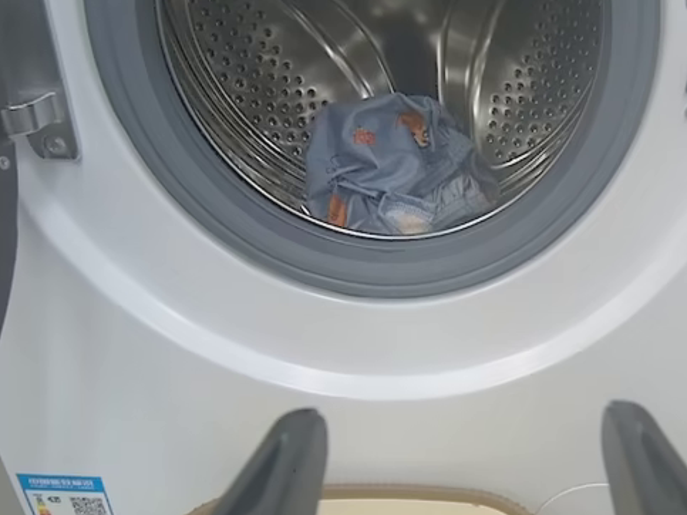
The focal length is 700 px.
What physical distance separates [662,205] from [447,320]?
6.73 inches

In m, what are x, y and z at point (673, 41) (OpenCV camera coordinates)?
(0.197, -0.131, 0.393)

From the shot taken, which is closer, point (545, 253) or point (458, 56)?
point (545, 253)

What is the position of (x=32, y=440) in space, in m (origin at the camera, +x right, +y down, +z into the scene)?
(-0.229, 0.138, 0.559)

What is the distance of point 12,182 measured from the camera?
0.420m

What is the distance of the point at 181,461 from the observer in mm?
559

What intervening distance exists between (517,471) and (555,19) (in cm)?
46.9

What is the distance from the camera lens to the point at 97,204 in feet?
1.581

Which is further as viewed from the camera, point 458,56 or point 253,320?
point 458,56

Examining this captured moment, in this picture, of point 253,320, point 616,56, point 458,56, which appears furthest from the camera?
point 458,56

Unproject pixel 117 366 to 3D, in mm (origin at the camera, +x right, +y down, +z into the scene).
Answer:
(-155, 77, 519)

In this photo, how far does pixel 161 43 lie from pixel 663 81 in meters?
0.310

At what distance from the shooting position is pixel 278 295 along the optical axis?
504mm

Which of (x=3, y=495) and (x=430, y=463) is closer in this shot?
(x=430, y=463)

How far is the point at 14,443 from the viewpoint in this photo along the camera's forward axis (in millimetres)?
562

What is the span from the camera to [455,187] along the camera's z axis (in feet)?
2.078

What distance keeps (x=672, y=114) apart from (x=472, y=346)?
0.699 ft

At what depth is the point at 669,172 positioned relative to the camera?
1.407ft

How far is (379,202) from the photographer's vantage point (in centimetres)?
59.3

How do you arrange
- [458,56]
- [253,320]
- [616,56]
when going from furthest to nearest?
[458,56]
[253,320]
[616,56]

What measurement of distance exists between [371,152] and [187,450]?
0.277m

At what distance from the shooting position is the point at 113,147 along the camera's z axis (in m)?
0.463

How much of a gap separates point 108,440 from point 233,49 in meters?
0.435
